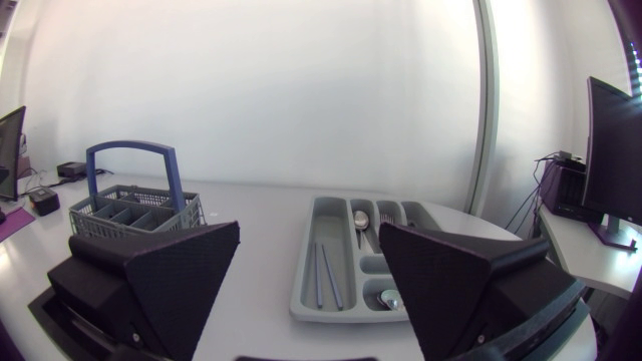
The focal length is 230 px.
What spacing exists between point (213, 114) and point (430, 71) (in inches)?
32.75

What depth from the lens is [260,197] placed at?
692 mm

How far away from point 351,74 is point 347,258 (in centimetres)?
60.9

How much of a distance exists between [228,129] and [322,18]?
528mm

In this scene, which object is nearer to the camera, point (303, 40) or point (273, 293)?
point (273, 293)

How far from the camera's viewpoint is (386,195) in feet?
2.577

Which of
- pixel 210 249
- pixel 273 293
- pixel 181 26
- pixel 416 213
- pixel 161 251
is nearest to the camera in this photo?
pixel 161 251

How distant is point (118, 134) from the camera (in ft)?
2.509

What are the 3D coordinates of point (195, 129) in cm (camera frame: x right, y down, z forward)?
(-43.9, -14.8, 77.2)

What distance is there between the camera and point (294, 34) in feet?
2.298

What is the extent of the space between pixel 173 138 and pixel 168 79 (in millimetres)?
242

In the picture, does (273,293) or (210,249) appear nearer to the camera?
(210,249)

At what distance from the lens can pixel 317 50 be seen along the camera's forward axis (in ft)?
2.348

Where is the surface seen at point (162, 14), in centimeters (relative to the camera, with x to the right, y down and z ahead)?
(-64.3, -66.4, 65.0)

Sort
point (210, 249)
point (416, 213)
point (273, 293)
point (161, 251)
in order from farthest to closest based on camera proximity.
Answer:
point (416, 213) → point (273, 293) → point (210, 249) → point (161, 251)

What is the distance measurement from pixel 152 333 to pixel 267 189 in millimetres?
743

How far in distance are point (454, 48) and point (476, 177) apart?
0.536 metres

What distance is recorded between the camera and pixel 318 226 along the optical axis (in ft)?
1.693

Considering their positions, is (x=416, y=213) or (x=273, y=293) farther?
(x=416, y=213)

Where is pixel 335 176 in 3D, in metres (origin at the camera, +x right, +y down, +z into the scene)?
(0.085, 0.029, 0.818)

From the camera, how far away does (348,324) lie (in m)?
0.243

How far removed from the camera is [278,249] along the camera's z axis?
0.420 m

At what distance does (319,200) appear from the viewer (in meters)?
0.551
